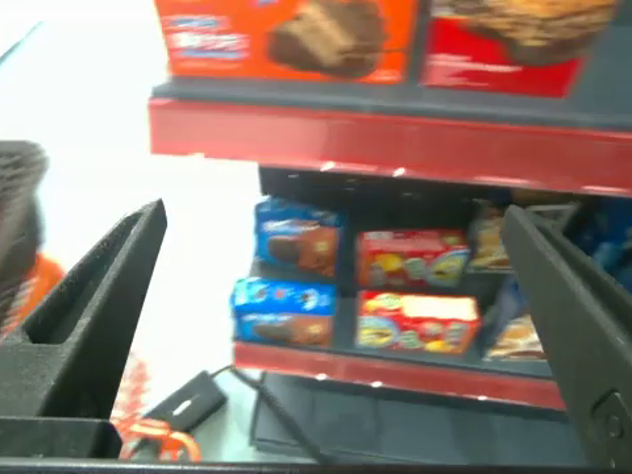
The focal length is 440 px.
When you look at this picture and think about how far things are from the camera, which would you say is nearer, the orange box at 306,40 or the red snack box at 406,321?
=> Should be the orange box.
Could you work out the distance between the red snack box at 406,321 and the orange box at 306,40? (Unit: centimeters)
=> They're about 38.2 centimeters apart.
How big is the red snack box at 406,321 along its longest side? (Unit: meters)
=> It's about 0.147 meters long.
